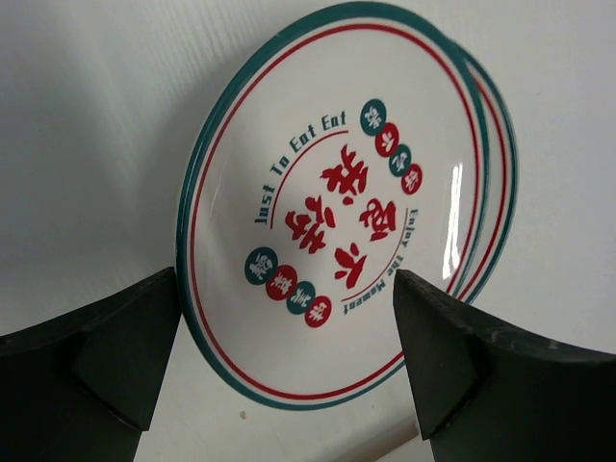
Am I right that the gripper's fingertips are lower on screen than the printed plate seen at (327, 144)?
Yes.

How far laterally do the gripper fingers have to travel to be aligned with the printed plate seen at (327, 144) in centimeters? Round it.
2 cm right.

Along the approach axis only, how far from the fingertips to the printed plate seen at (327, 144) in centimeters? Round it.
7 cm.

